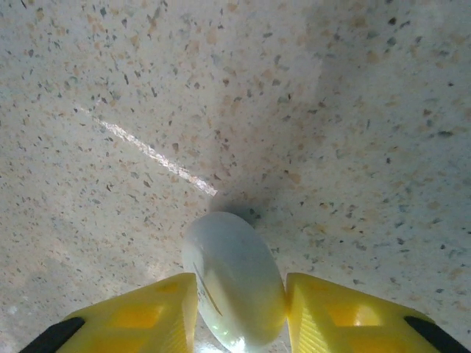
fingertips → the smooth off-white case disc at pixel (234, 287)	0.007 m
